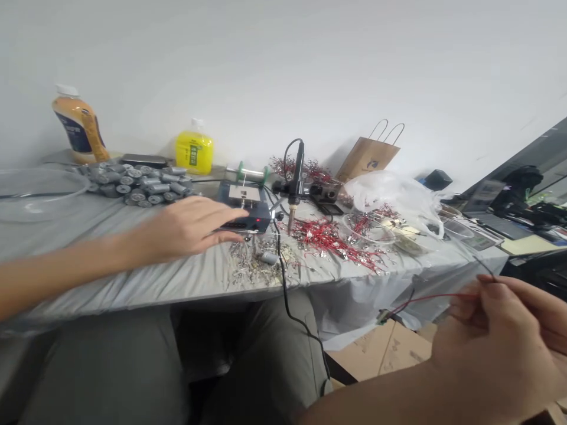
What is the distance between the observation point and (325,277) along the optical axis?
0.364m

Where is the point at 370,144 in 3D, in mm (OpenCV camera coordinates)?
(313, -322, 661)

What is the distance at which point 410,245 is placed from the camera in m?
0.520

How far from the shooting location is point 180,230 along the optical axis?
21.5cm

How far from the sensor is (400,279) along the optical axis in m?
0.457

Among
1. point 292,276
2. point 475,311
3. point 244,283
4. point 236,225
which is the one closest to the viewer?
point 475,311

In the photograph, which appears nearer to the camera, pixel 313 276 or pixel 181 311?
pixel 313 276

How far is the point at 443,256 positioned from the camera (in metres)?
0.559

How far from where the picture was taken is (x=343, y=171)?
0.753 m

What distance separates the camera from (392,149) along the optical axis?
68.1 centimetres

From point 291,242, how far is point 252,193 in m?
0.167

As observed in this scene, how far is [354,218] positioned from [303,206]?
16.3 centimetres

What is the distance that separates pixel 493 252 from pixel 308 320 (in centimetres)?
77.7

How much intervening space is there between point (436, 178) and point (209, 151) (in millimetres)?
1097

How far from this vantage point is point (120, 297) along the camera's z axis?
24.5 cm

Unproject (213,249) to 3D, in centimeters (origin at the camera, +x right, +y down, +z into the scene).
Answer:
(-13.2, 9.3, 35.1)

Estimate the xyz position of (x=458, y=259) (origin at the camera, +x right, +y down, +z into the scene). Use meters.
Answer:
(0.546, 0.195, 0.575)

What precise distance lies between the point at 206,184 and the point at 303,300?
493 millimetres

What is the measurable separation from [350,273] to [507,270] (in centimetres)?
109.9

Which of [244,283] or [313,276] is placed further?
[313,276]

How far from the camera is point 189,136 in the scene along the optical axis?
50.9 cm

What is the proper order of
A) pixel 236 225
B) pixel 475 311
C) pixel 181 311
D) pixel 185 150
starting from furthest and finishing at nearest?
pixel 181 311 → pixel 185 150 → pixel 236 225 → pixel 475 311
